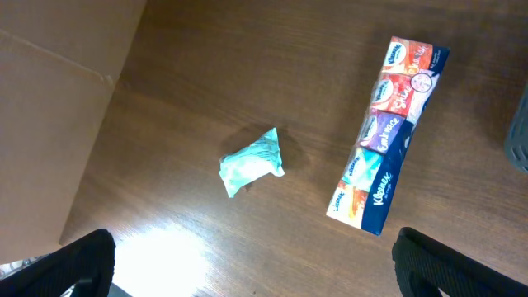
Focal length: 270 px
What is the lateral distance, with direction, from the gripper tips to the teal packet at (256, 161)? Answer: 1.3 cm left
How far past the fingertips, in the pointing direction, is the teal packet at (256, 161)? Answer: 30.3 cm
